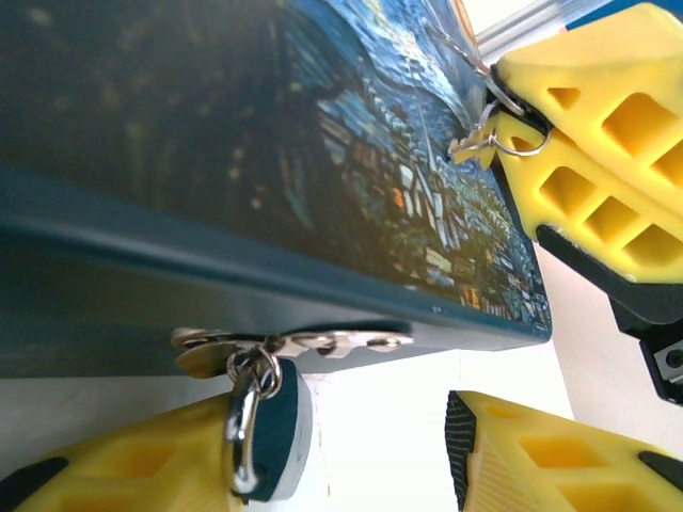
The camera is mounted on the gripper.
How much further away from here is the key at pixel (x=477, y=139) than the spot at pixel (x=76, y=462)?
~3 cm
If I'm looking through this camera, how far away is the spot at pixel (x=47, y=393)?
~8 cm
nearer the camera? the spot at pixel (x=237, y=370) or the spot at pixel (x=131, y=413)
the spot at pixel (x=237, y=370)
camera to the spot at pixel (x=498, y=182) distance pls
~10 cm
Camera distance of the spot at pixel (x=621, y=265)?
~10 cm
